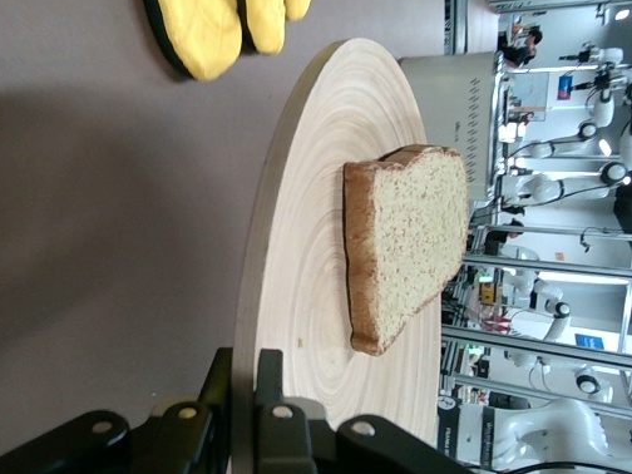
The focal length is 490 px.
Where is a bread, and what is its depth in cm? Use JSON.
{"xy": [405, 201], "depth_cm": 28.3}
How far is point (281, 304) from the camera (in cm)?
19.9
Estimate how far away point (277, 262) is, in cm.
19.2
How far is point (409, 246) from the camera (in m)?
0.294
